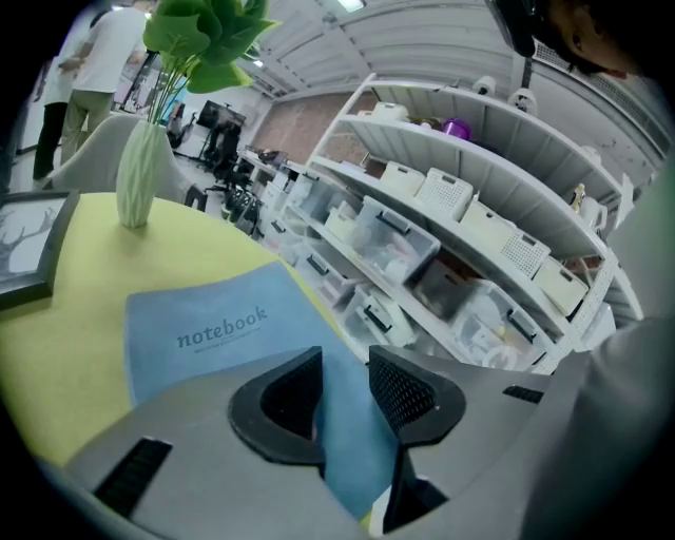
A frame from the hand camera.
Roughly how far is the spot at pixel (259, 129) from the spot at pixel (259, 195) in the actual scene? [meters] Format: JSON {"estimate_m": 2.59}
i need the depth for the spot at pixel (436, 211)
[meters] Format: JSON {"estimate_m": 0.68}
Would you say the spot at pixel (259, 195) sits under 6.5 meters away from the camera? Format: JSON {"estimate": true}
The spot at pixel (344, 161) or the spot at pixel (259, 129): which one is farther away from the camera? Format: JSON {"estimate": "spot at pixel (259, 129)"}
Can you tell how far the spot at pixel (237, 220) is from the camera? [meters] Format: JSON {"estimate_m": 1.40}
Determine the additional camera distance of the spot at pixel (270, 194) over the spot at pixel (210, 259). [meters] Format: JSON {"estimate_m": 1.50}
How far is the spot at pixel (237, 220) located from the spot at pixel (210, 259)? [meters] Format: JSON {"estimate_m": 1.58}
